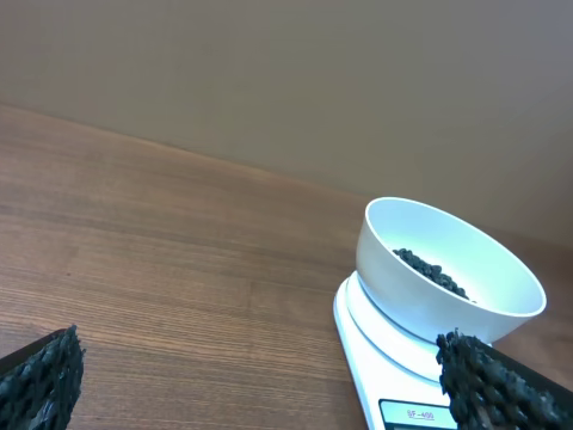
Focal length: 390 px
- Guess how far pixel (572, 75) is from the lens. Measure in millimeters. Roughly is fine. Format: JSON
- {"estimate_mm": 618}
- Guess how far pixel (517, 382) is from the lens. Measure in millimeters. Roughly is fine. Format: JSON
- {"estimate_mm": 75}
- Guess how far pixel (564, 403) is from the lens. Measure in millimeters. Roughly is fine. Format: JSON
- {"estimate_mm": 66}
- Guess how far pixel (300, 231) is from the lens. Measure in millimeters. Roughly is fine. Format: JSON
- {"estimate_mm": 502}
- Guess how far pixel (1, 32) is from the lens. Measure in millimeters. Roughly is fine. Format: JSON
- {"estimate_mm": 486}
